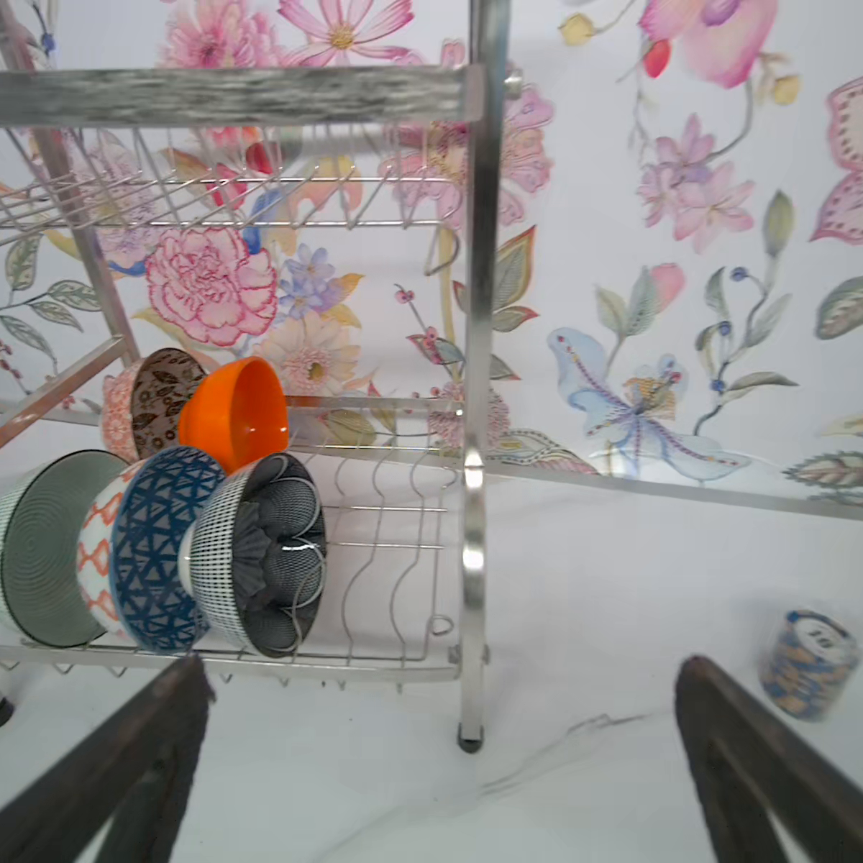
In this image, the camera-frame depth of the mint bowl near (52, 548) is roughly 0.28m.
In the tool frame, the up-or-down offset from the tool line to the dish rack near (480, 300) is 0.03m up.
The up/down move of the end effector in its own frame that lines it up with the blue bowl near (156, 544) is 0.09m down.
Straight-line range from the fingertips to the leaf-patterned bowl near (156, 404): 0.43m.
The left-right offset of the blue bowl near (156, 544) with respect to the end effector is 0.16m left.
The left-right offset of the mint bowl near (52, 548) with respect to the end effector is 0.23m left.
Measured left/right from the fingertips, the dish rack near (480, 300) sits 0.02m right.
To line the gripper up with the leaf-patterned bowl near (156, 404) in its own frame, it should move 0.26m left and 0.10m down.
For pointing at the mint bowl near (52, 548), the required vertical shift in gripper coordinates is down.
